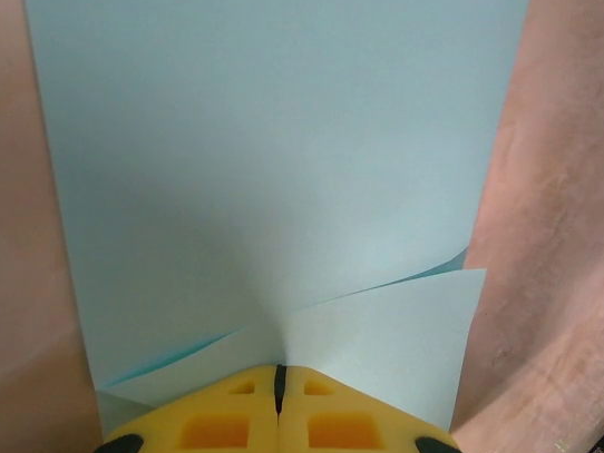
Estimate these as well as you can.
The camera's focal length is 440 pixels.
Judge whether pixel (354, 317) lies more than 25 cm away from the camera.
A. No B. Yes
A. No
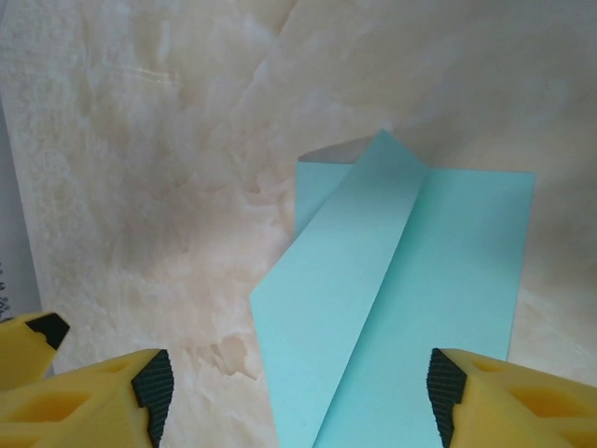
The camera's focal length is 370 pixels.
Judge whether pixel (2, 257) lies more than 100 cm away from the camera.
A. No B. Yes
A. No
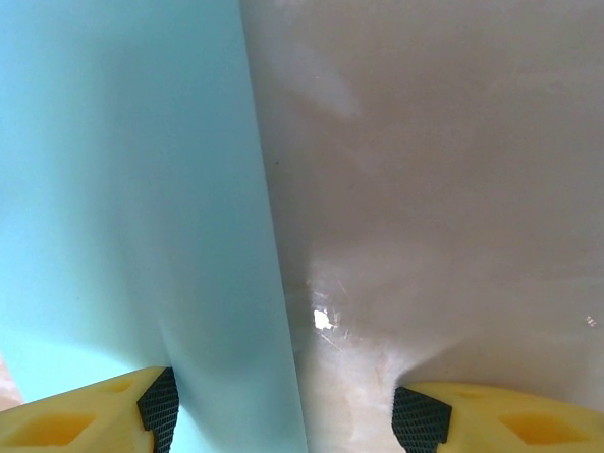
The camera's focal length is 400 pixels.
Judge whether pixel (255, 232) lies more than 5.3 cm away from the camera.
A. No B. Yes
B. Yes
